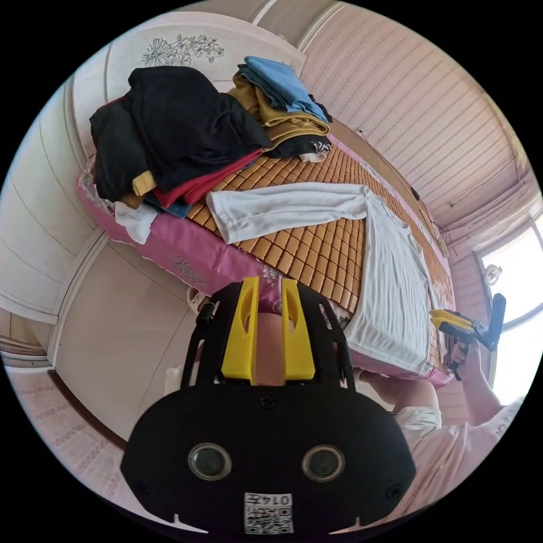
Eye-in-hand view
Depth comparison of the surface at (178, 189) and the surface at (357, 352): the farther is the surface at (357, 352).
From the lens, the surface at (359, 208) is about 438 millimetres away.
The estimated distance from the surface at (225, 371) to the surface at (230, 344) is 14 millimetres.
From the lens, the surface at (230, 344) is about 71 millimetres away.
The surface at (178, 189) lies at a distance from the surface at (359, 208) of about 490 millimetres.
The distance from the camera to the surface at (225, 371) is 60 millimetres.
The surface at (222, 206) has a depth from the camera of 271 millimetres.
